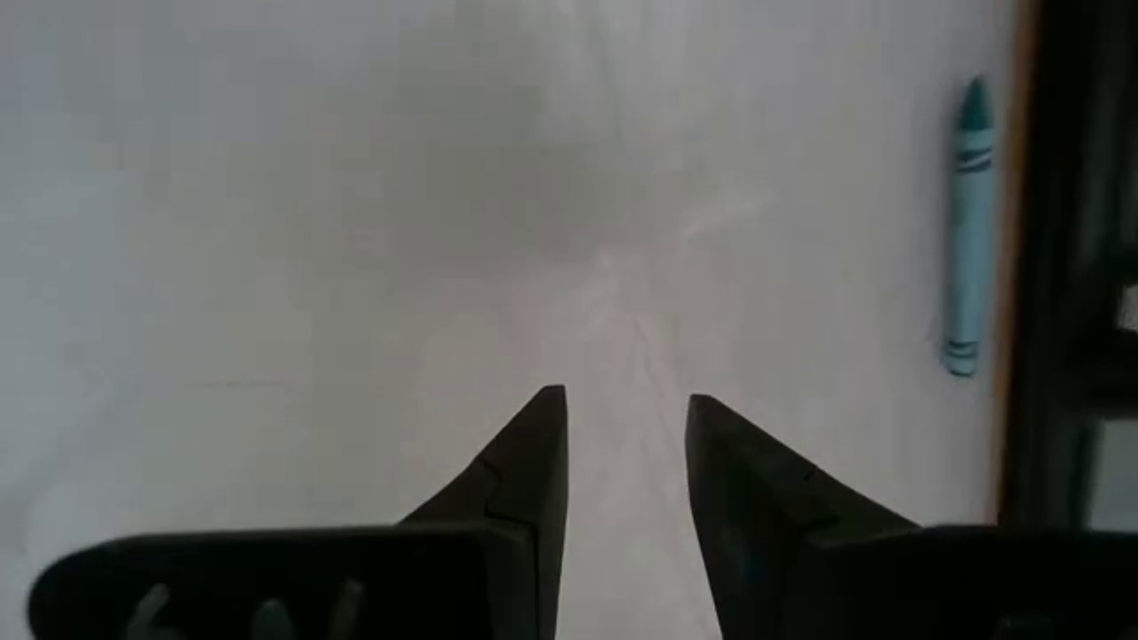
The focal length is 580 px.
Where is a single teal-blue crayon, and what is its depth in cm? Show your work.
Position in the image: (964, 224)
Opposite edges: (964, 376), (977, 79)
Size in pixels = sqrt((977 - 964)**2 + (376 - 79)**2) = 297 px
Physical size ~ 9.3 cm
Depth = focal length * physical size / size in pixels = 580 * 9.3 / 297 = 18.2 cm
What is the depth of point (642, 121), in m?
0.145
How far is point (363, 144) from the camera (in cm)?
13.5
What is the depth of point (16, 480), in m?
0.145
